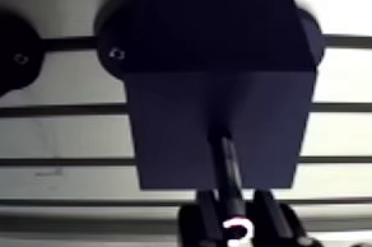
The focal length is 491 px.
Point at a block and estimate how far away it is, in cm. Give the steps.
Location: (215, 70)
Endpoints: (124, 83), (315, 83)
Apparent size = 315 - 124 = 191 px
Physical size ≈ 7.4 cm
Depth = focal length * physical size / apparent size = 491 * 7.4 / 191 = 19.0 cm
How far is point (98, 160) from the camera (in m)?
0.34
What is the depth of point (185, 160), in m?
0.22
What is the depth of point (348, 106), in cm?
28.5
